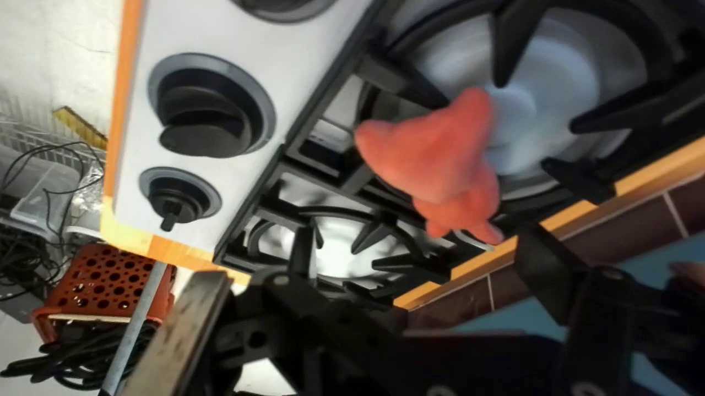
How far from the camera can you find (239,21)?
14.7 centimetres

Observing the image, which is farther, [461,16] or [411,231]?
[411,231]

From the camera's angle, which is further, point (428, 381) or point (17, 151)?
point (17, 151)

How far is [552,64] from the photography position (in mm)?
141

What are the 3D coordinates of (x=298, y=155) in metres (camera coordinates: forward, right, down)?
(0.187, -0.025, -0.020)

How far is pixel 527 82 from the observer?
14.6 cm

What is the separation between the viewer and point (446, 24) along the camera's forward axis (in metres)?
0.13

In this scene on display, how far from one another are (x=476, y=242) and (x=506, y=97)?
10.4 centimetres

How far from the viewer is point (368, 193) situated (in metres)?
0.21

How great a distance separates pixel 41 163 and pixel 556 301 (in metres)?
1.27

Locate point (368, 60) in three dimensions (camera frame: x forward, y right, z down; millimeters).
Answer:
(140, 6, -48)

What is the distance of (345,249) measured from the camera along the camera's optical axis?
251 millimetres

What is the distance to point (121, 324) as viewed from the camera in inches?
36.94

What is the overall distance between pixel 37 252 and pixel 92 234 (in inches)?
5.44

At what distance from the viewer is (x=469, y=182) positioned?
153 millimetres

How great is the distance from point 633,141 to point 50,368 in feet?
3.94

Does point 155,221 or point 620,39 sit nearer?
point 620,39

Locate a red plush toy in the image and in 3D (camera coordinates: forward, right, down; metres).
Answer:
[440,160], at (0.142, 0.031, -0.014)
